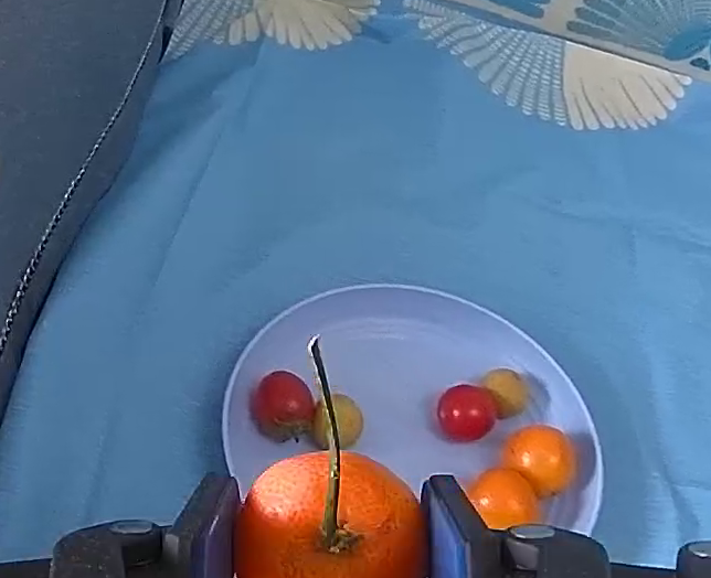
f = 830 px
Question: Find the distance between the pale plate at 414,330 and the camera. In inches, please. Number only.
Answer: 17.6

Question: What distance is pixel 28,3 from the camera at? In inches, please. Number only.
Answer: 15.5

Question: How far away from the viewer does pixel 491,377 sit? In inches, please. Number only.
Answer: 16.8

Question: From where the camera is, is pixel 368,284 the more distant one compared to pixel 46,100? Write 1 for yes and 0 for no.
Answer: 1

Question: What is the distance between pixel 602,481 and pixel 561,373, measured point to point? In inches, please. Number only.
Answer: 2.5

